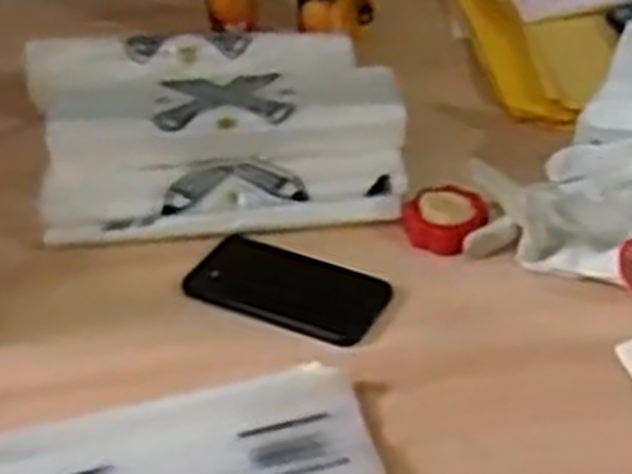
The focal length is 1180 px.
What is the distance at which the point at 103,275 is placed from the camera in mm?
897

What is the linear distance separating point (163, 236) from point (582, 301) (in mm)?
324

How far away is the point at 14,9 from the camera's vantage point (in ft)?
4.229

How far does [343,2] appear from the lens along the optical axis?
43.93 inches

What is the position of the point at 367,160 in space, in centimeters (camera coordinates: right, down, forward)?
(4.1, -6.1, 93.7)

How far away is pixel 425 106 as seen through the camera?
110.7 centimetres

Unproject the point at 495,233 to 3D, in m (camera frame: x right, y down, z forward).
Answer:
(0.139, -0.003, 0.901)

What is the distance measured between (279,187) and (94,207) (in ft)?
0.471

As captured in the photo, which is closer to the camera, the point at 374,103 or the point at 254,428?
the point at 254,428

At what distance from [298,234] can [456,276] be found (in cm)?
13.2

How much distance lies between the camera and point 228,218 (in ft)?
3.051

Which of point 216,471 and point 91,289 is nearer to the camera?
point 216,471

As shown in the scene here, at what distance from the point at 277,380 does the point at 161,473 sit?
10.8 centimetres

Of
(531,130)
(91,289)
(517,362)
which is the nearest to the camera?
(517,362)

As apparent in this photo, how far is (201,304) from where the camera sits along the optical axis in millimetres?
873

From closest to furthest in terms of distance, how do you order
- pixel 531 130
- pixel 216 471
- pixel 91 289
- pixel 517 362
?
pixel 216 471 < pixel 517 362 < pixel 91 289 < pixel 531 130

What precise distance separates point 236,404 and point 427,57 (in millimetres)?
508

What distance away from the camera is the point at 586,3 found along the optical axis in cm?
113.1

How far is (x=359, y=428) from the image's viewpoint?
0.755 m

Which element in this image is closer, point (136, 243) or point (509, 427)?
point (509, 427)

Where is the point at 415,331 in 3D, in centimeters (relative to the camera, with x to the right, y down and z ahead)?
(7.1, 6.7, 83.2)

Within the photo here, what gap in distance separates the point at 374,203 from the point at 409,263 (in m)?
0.064

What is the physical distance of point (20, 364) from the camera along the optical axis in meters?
0.816
